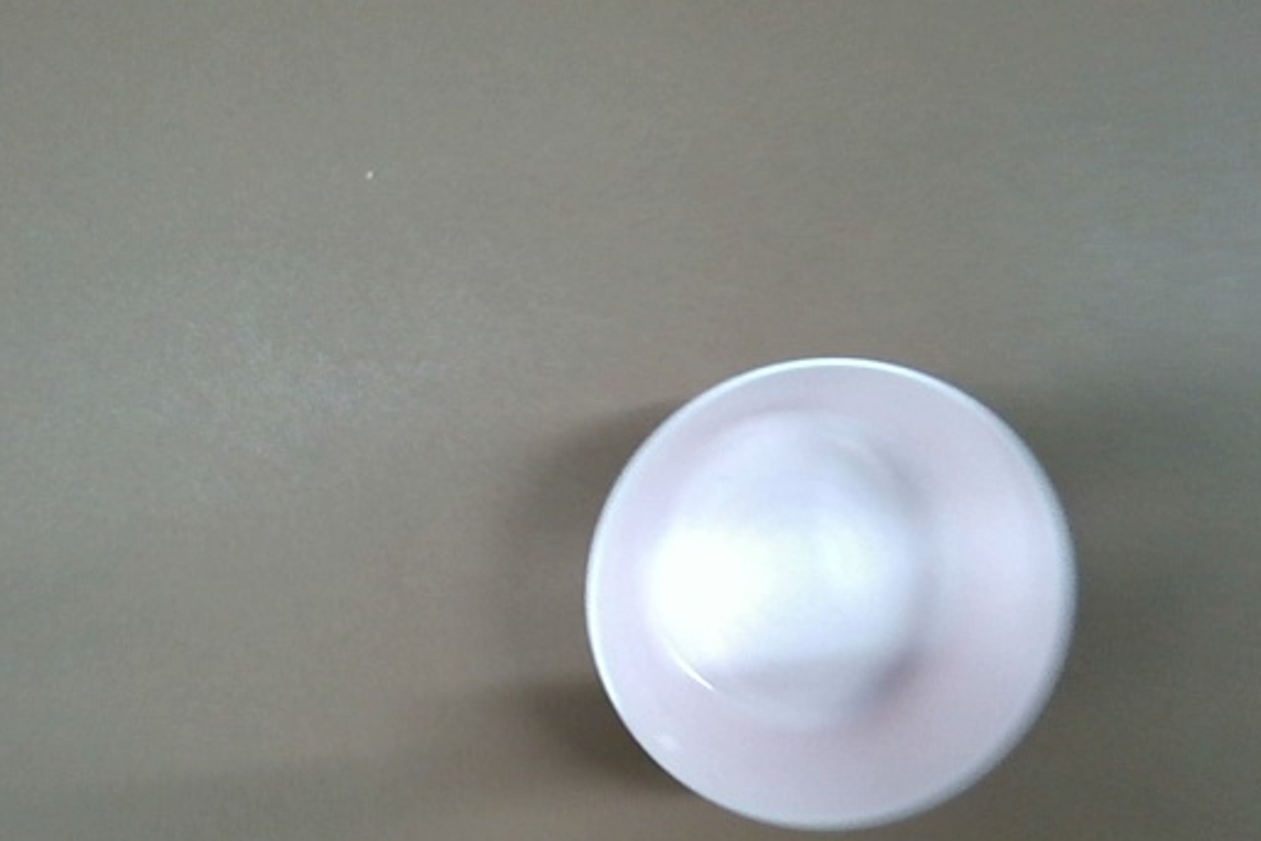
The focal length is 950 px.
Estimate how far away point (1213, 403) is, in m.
0.27
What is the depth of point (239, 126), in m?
0.27
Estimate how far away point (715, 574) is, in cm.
27.4
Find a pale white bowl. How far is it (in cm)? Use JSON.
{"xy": [832, 592], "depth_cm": 27.7}
